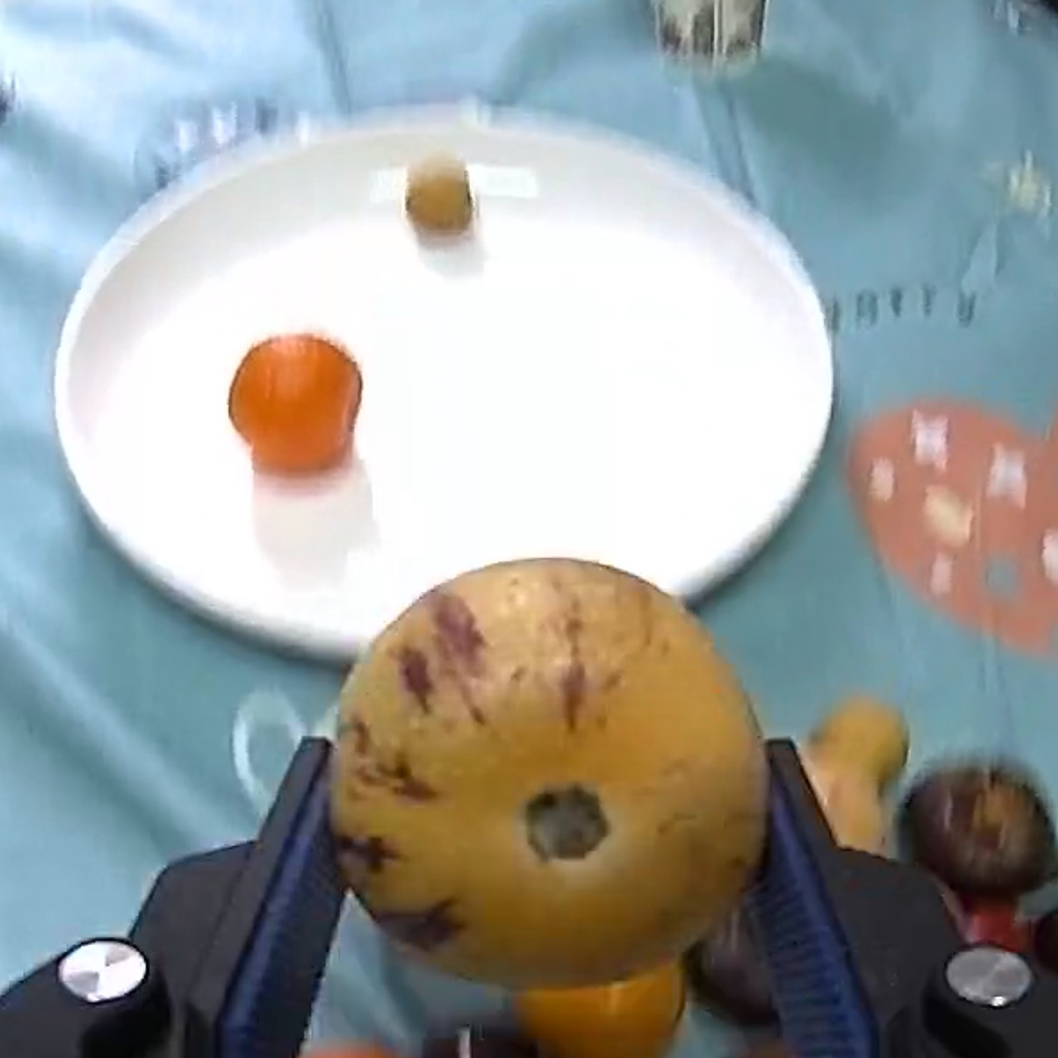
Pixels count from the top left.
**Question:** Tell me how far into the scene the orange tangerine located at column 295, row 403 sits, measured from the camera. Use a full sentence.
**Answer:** Looking through the camera, the orange tangerine located at column 295, row 403 is about 31.7 centimetres away.

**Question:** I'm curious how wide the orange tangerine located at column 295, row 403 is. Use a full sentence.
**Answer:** The true width of the orange tangerine located at column 295, row 403 is 4.0 centimetres.

